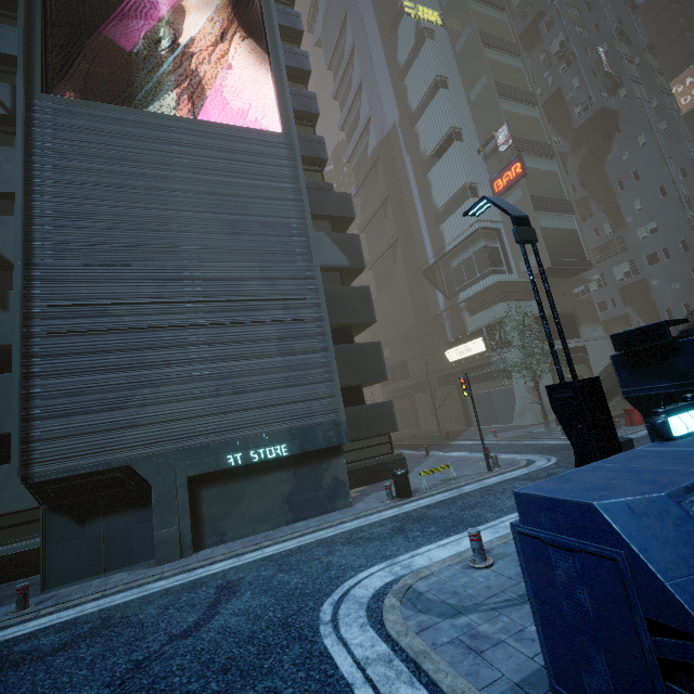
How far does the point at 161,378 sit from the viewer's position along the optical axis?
35.3 feet

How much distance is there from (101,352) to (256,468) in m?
5.89

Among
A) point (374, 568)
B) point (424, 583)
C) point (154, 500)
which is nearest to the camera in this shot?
point (424, 583)

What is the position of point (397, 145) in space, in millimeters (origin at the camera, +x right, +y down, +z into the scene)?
(5949, -23731, 40938)

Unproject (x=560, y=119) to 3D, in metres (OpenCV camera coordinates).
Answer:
(26.73, -28.50, 43.53)

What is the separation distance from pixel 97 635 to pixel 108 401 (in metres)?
5.76

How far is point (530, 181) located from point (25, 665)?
126 feet

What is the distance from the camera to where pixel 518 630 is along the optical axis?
15.0 ft

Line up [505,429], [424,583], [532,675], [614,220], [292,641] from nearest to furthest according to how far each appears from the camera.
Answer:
1. [532,675]
2. [292,641]
3. [424,583]
4. [505,429]
5. [614,220]

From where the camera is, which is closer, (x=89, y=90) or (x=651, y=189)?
(x=89, y=90)

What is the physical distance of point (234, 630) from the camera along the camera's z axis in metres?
5.78

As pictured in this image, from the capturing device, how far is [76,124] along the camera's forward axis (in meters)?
11.8

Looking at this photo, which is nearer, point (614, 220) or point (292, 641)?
point (292, 641)

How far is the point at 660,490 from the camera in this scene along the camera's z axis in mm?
3039

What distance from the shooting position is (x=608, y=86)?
38.1m

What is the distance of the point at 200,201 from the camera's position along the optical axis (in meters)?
12.7

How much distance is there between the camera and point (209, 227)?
12.6 meters

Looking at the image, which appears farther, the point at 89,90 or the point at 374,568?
the point at 89,90

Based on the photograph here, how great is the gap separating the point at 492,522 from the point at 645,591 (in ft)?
21.0

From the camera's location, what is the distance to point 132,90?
3048 centimetres

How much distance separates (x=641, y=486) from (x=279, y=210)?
1365 centimetres

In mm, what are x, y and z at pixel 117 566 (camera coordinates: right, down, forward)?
(-6553, 6274, 9914)

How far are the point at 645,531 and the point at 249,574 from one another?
792 centimetres
